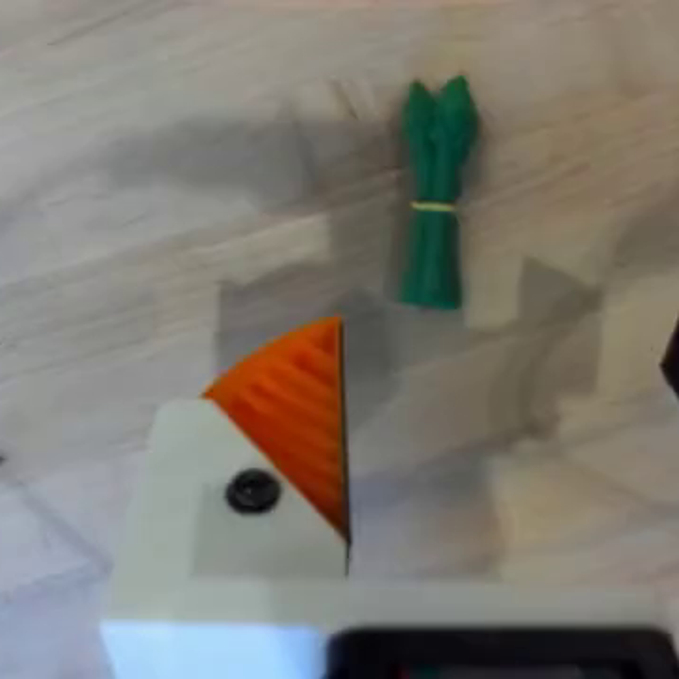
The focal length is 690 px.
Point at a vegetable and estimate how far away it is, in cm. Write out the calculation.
Position in the image: (434, 193)
Opposite edges: (439, 87), (439, 308)
Apparent span = 308 - 87 = 221 px
Actual span: about 10.3 cm
Depth = focal length * actual span / apparent span = 690 * 10.3 / 221 = 32.2 cm
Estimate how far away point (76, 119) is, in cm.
32.1
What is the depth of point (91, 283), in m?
0.327
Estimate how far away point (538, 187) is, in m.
0.344
